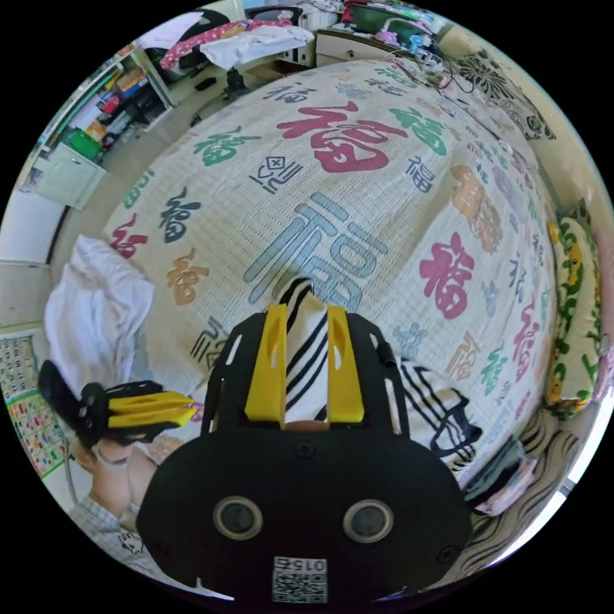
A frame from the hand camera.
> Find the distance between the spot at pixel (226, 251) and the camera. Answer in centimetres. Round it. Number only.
21
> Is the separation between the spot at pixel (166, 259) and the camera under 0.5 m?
Yes.
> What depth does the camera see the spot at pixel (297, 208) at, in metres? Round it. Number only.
0.21
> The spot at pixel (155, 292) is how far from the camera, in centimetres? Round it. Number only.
21
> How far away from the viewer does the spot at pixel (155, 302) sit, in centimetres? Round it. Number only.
21
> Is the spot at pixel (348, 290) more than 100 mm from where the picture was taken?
Yes.
